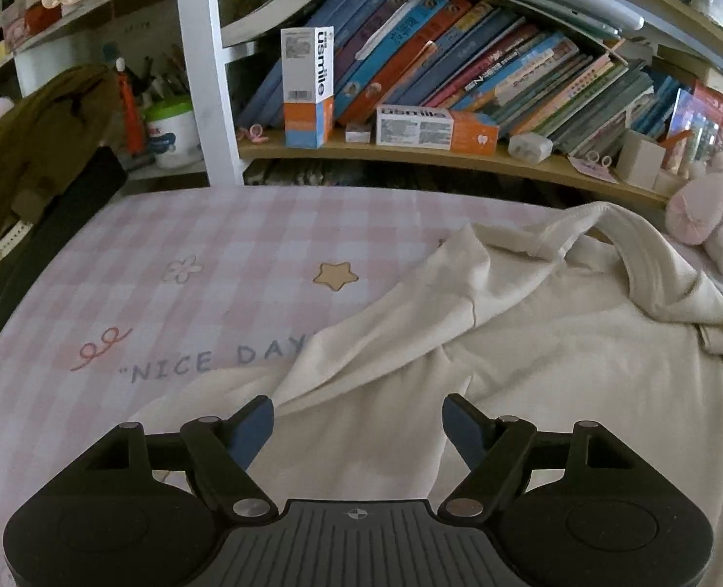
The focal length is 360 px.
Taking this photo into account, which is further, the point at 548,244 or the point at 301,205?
the point at 301,205

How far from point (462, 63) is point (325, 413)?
1.344 feet

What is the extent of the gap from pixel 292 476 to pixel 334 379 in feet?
0.217

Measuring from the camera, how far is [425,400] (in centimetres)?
20.7

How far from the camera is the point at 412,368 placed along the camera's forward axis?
225mm

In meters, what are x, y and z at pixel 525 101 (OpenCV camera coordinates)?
(0.211, -0.251, 0.389)

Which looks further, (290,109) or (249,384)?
(290,109)

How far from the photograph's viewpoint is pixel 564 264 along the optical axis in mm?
300

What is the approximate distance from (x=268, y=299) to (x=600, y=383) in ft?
0.829

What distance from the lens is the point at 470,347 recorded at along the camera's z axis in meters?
0.237

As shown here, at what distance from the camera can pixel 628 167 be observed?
37.7cm

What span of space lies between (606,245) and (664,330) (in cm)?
9.9

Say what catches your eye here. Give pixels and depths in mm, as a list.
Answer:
- cream garment (528,328): 248 mm
- pink checked counter (172,249): 319 mm
- shelf board (407,156): 393 mm

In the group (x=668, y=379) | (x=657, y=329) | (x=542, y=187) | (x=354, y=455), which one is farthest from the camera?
(x=542, y=187)

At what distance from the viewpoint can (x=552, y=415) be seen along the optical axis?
0.196m

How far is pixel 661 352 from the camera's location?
0.750 ft

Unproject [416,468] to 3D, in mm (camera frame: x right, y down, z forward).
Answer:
(30, 93, 177)

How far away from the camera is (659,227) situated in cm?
38.6
